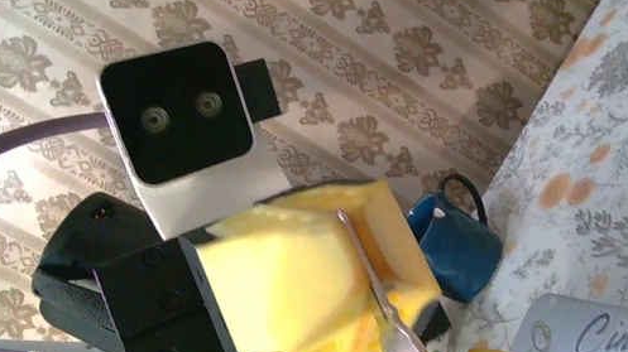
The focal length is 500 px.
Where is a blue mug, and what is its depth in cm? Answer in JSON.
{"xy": [451, 247], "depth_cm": 46.8}
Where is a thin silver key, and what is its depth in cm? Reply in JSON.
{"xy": [391, 308], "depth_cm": 10.3}
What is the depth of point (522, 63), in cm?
68.7
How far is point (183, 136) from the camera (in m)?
0.165
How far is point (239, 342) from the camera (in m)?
0.103
